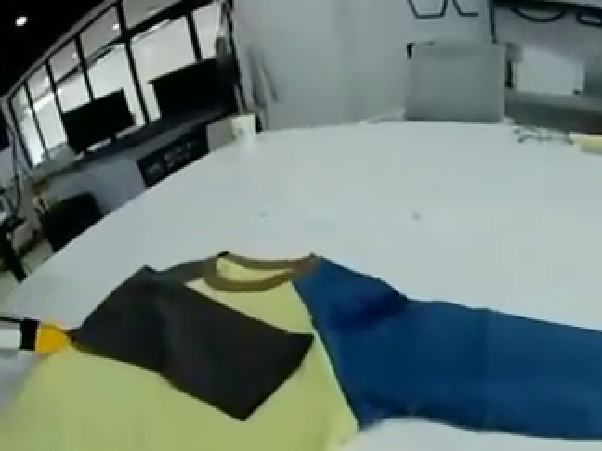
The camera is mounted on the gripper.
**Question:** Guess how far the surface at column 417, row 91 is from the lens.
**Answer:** about 172 cm

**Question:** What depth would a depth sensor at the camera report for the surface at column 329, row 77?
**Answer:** about 257 cm

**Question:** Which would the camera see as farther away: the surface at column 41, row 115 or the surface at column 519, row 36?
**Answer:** the surface at column 41, row 115

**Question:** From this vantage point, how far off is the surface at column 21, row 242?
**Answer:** about 360 cm

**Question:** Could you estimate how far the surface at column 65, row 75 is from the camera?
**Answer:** about 448 cm

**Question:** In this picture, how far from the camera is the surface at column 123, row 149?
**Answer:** about 233 cm

